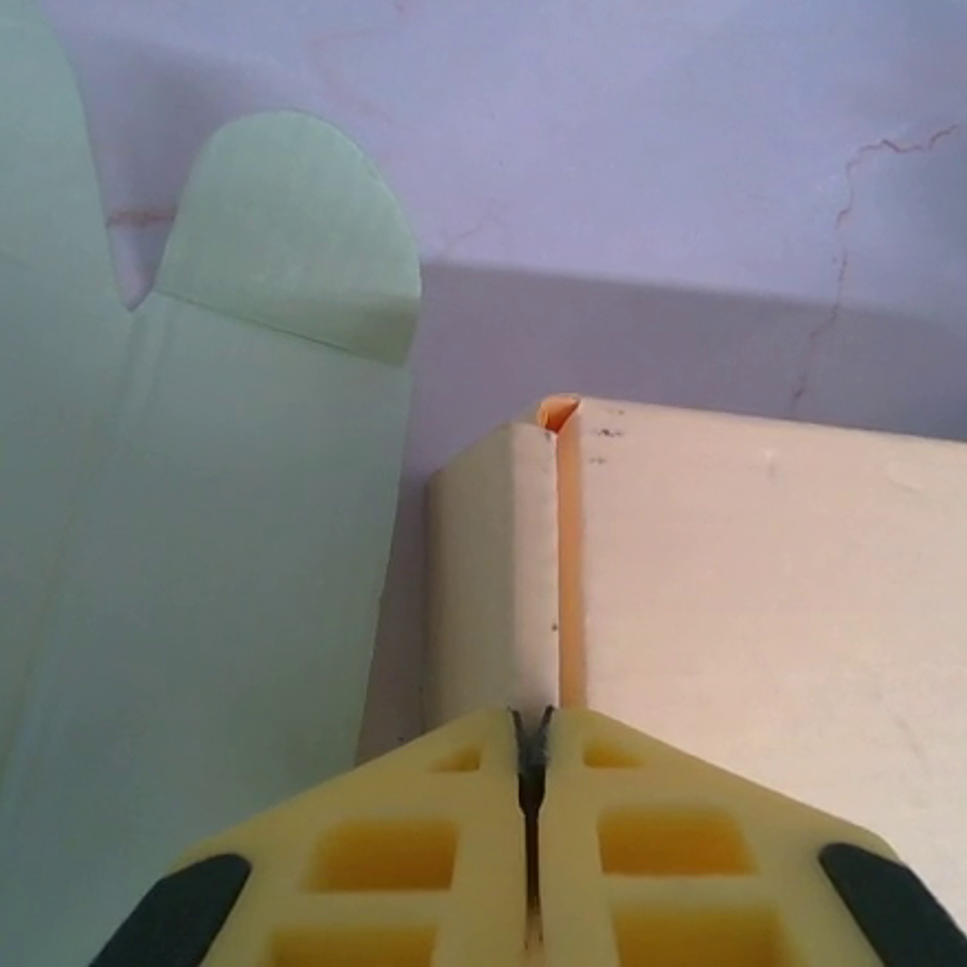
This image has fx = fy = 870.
Determine the left-right offset of the green sheet at pixel <104, 524> from the fingertips.
Answer:
5.4 cm to the left.
What is the vertical displacement of the green sheet at pixel <104, 524> from the gripper axis in the gripper's own frame?
Answer:
1.5 cm up.
From the tips of the fingers, how far forward along the approach axis is the box at pixel <957, 645>?
Answer:
Roughly 3.1 cm.
What is the depth gap between the gripper fingertips and the green sheet at pixel <104, 524>, along the approach direction only?
Answer:
Roughly 2.3 cm.
Is the box at pixel <957, 645> right of the gripper or left of it?
Answer:
Right.
